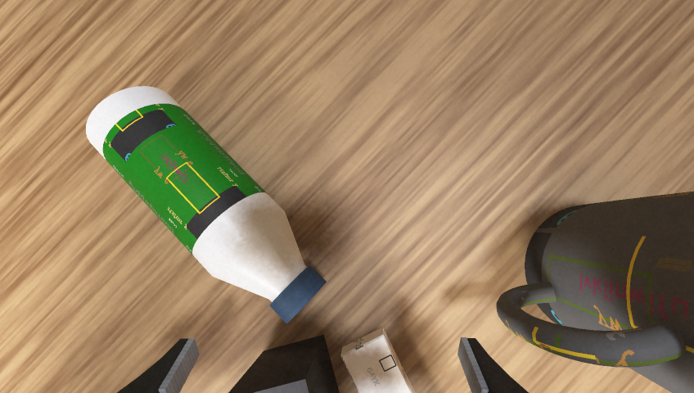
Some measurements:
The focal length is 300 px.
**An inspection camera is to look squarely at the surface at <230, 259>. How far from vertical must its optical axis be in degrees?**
26

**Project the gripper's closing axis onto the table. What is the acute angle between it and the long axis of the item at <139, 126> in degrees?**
45

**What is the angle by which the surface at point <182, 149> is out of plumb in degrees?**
54

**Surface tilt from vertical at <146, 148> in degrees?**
83

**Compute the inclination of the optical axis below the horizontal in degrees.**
83

